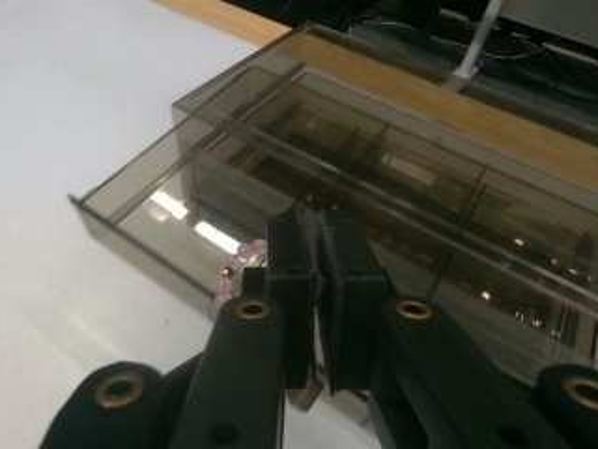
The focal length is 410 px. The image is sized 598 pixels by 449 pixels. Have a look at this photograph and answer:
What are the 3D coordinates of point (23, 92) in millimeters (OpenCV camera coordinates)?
(-259, -124, 360)

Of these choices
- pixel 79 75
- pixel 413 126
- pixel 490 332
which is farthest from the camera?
pixel 79 75

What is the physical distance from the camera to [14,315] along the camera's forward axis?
0.23 m

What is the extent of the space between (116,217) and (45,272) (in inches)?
3.96

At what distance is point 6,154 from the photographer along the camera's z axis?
1.016 ft

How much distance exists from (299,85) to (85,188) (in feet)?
0.59

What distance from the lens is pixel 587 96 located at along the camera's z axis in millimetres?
1510

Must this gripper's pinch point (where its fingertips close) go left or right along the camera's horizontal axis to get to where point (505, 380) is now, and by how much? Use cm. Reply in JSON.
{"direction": "right", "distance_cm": 2.8}

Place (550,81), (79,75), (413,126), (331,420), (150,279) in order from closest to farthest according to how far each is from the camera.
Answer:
(331,420) < (150,279) < (413,126) < (79,75) < (550,81)

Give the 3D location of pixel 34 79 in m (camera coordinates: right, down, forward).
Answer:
(-0.257, -0.141, 0.374)

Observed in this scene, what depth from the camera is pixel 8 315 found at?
0.755ft

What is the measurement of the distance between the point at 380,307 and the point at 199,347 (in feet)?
0.60

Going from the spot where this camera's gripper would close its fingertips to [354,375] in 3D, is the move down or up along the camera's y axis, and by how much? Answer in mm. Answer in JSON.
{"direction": "down", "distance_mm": 24}

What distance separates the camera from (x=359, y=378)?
0.270ft

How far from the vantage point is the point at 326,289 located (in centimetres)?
8.5

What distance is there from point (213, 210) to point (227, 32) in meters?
0.30

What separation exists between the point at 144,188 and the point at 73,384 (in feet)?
0.38

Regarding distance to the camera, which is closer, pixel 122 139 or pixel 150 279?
pixel 150 279

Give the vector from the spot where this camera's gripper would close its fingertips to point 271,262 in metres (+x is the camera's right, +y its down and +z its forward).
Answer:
(-0.006, 0.001, -0.029)

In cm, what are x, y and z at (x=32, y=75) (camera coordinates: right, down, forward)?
(-26.1, -14.6, 37.6)

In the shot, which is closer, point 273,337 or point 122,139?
point 273,337

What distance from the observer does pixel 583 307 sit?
15.5cm

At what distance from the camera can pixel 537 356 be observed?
0.19 meters

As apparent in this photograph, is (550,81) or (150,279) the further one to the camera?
(550,81)

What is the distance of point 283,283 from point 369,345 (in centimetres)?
2.1

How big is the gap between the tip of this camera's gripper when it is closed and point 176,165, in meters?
0.13

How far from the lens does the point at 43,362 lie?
217mm
